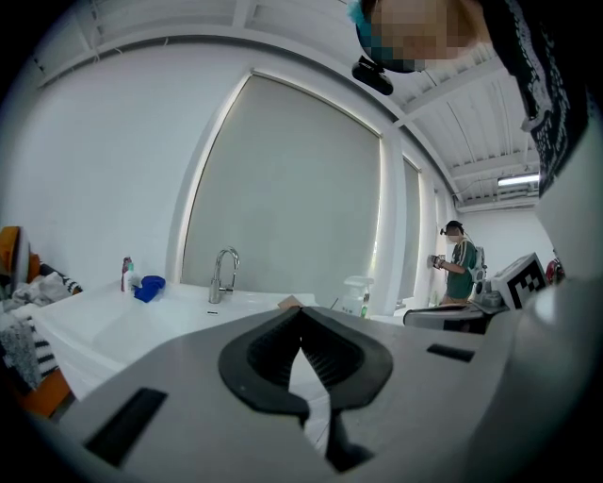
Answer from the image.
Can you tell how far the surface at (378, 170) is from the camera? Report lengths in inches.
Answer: Roughly 55.1 in
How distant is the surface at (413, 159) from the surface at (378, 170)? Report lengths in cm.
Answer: Roughly 107.2 cm
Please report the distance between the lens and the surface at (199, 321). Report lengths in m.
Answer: Roughly 0.420 m
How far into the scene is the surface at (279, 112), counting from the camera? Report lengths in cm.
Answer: Roughly 92.8 cm
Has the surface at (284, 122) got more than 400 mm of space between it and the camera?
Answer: Yes
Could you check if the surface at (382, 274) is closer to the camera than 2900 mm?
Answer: Yes
